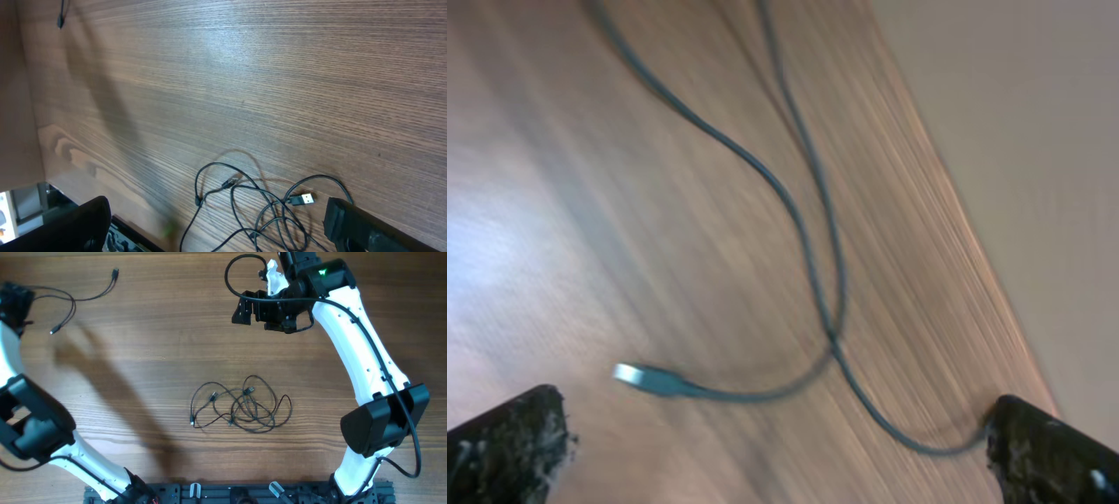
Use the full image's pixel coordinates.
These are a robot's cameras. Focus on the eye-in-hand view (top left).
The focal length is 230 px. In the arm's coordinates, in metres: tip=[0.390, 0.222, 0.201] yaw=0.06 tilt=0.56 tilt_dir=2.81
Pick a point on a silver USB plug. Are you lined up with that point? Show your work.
Silver USB plug: pixel (305, 199)
Where the gripper would land: (310, 121)
Offset right in the picture: about 0.004 m
Offset up in the picture: about -0.101 m
Picture right, in the arm's axes = (cos(yaw), sin(yaw)) = (cos(0.06), sin(0.06)) = (0.998, 0.060)
Picture up, in the arm's axes = (-sin(yaw), cos(yaw)) = (-0.060, 0.998)
Move = offset right * picture right + offset up * picture up = 0.004 * (0.998, 0.060) + (-0.101) * (-0.060, 0.998) = (0.010, -0.101) m
New position = tip + move = (0.390, 0.222) + (0.010, -0.101) = (0.400, 0.121) m
Distance to move = sqrt(0.010^2 + (-0.101)^2) = 0.101 m
Lined up (within 0.02 m)? 0.101 >= 0.02, so no
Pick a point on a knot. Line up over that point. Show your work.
Knot: pixel (285, 201)
Where the gripper would land: (310, 121)
Offset right in the picture: about -0.022 m
Offset up in the picture: about -0.116 m
Picture right, in the arm's axes = (cos(yaw), sin(yaw)) = (cos(0.06), sin(0.06)) = (0.998, 0.060)
Picture up, in the arm's axes = (-sin(yaw), cos(yaw)) = (-0.060, 0.998)
Move = offset right * picture right + offset up * picture up = -0.022 * (0.998, 0.060) + (-0.116) * (-0.060, 0.998) = (-0.015, -0.117) m
New position = tip + move = (0.390, 0.222) + (-0.015, -0.117) = (0.375, 0.105) m
Distance to move = sqrt((-0.015)^2 + (-0.117)^2) = 0.118 m
Already lined up (within 0.02 m)? 0.118 >= 0.02, so no
